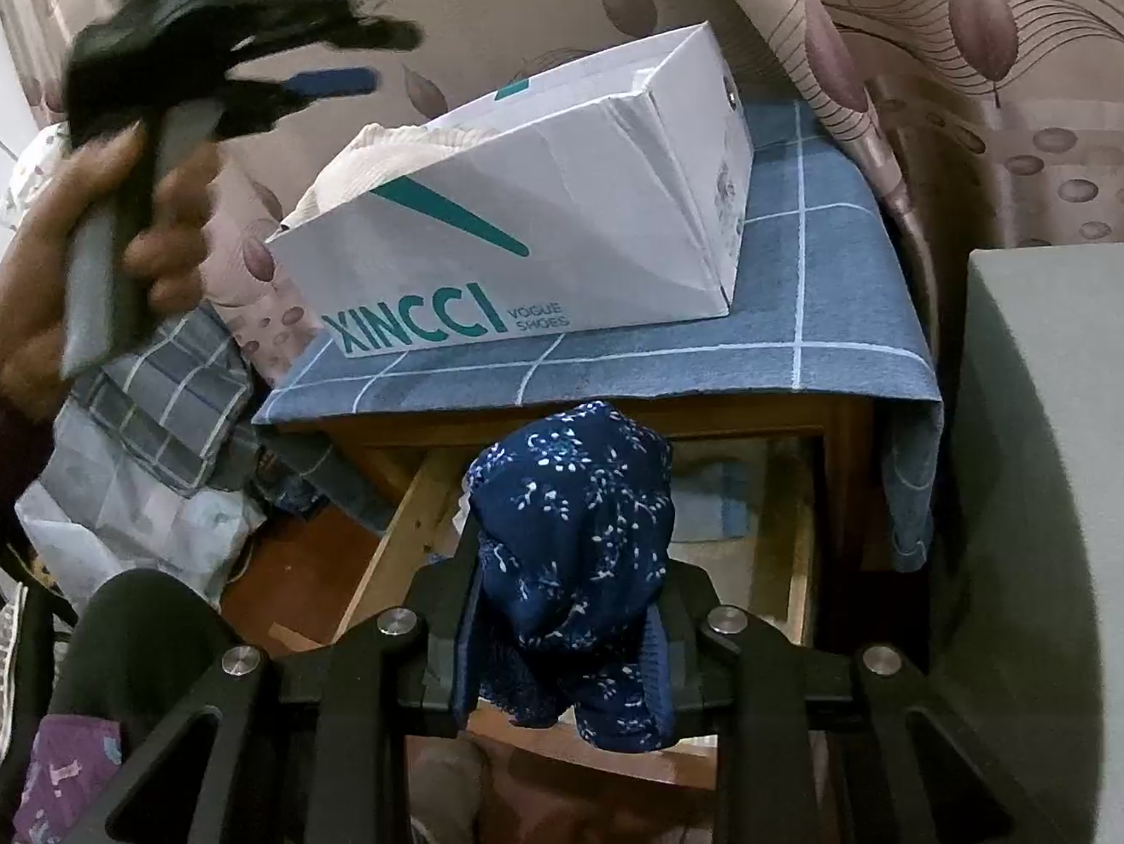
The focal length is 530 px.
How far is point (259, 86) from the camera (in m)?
0.214
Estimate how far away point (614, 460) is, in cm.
9.6
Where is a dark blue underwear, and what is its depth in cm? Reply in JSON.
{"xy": [575, 533], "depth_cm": 8.5}
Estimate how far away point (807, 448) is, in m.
0.342
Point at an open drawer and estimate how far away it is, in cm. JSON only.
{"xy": [806, 567], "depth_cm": 28.4}
